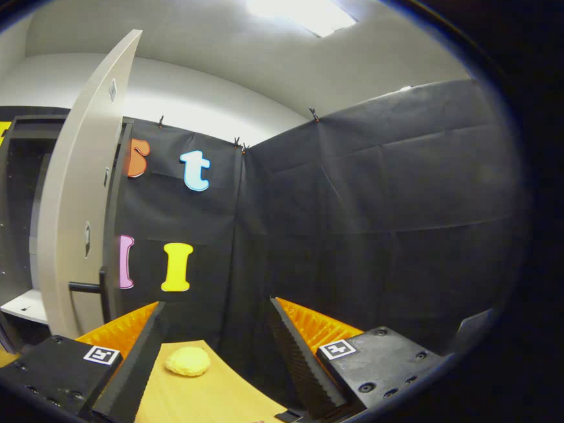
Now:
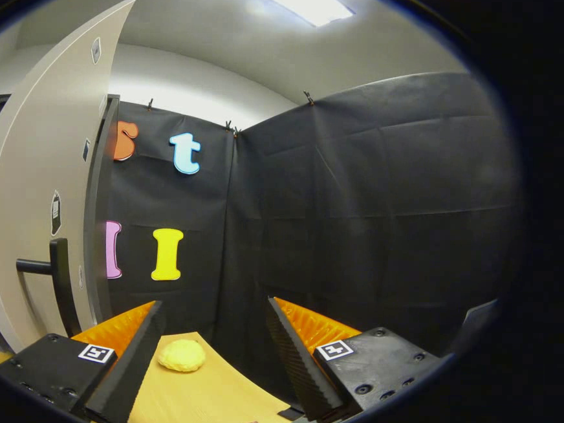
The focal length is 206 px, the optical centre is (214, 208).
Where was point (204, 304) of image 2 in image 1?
[211, 315]
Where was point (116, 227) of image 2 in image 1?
[129, 241]
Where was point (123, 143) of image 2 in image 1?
[136, 161]
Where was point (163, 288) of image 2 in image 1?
[173, 299]
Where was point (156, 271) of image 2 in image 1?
[166, 283]
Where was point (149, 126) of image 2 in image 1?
[160, 143]
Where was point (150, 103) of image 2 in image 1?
[161, 120]
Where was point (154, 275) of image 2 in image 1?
[164, 286]
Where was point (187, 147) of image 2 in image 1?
[197, 165]
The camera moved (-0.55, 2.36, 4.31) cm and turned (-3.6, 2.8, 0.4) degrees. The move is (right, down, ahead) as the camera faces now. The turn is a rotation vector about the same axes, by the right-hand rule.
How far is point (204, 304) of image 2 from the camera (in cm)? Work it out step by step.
Same point in image 1: (211, 315)
Lens distortion: too large to triangulate
Depth by eye ≈ 110.6 cm
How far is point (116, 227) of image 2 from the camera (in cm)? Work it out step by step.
Same point in image 1: (129, 241)
Lens distortion: too large to triangulate
Depth by eye ≈ 88.3 cm
